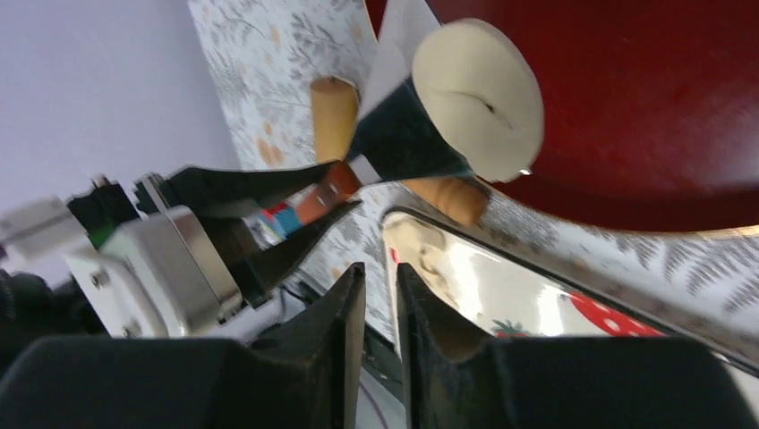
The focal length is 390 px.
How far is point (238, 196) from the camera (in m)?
0.204
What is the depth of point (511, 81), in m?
0.119
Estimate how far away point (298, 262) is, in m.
0.220
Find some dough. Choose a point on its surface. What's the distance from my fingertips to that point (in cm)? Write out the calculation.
Where the fingertips would meet: pixel (380, 266), depth ≈ 14.9 cm
Dough: pixel (475, 82), depth ≈ 12.6 cm
Forward = object depth - fingertip depth = 12.6 - 14.9 = -2.3 cm
Right of the fingertips ≈ 3.1 cm
Down from the fingertips ≈ -6.3 cm
Distance = sqrt(forward^2 + right^2 + down^2) = sqrt((-2.3)^2 + 3.1^2 + (-6.3)^2) = 7.4 cm
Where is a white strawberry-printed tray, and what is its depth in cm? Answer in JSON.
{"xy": [517, 303], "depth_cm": 32.0}
